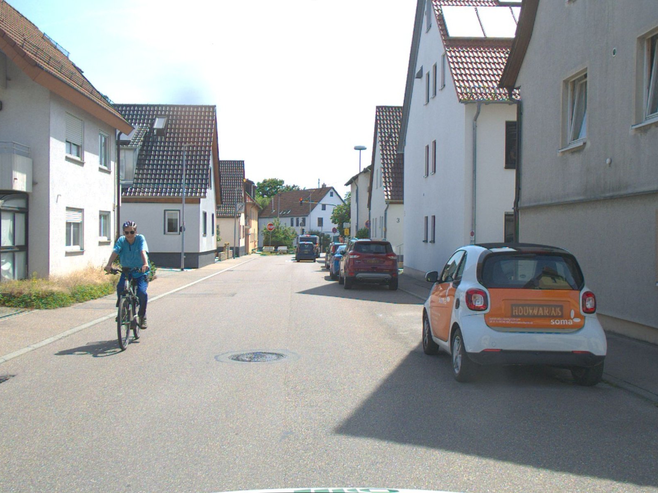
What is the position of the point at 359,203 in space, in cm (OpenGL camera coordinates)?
(251, 341, -5531)

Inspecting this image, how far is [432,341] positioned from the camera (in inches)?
369

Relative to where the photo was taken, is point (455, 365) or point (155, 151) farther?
point (155, 151)

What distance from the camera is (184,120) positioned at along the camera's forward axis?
134ft

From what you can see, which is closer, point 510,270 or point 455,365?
point 510,270

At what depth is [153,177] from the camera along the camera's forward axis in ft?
126

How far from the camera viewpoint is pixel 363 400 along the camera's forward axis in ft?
21.2

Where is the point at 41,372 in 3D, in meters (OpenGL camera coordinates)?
(-3.49, -1.46, -7.98)

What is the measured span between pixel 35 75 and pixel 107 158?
7958 millimetres

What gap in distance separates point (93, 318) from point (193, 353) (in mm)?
4944

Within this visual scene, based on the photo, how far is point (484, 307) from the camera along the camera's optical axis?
296 inches

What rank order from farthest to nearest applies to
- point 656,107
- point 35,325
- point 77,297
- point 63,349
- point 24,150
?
point 24,150 → point 77,297 → point 35,325 → point 656,107 → point 63,349

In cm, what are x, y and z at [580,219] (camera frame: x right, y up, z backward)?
(461, 48, -1232)

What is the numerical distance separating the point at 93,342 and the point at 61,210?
32.4 feet

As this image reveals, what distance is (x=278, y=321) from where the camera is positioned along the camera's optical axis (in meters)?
12.7

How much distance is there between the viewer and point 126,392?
679cm

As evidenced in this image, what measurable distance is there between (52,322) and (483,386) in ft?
28.3

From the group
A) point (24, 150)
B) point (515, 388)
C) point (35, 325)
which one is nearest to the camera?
point (515, 388)

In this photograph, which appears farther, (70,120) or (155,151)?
(155,151)

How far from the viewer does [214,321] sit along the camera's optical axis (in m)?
12.8

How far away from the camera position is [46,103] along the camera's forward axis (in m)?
18.1

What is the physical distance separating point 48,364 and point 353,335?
15.6 feet

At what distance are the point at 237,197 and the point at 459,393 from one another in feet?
202
